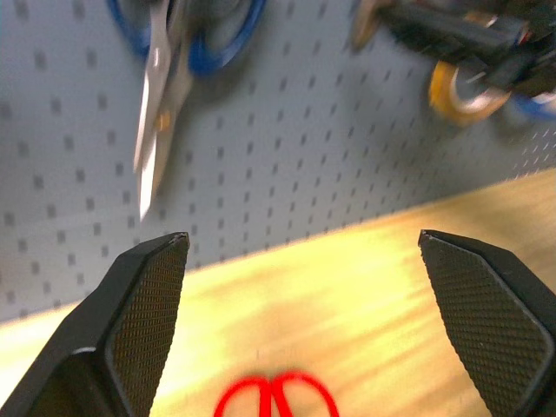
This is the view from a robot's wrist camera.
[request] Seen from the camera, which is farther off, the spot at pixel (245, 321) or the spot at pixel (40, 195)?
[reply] The spot at pixel (245, 321), by depth.
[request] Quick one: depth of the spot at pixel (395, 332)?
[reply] 30.4 cm or so.
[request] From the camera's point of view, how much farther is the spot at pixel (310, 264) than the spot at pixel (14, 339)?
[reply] Just about 8.2 cm.
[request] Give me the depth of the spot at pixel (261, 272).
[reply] Close to 33.6 cm.
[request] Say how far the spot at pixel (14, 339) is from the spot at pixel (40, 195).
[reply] Best guess: 13.0 cm.
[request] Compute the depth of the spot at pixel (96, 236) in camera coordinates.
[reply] 26.1 cm from the camera.
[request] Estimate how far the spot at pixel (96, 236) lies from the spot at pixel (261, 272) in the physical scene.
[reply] ~14.9 cm
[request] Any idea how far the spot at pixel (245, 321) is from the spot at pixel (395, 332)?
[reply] It comes to 13.4 cm.
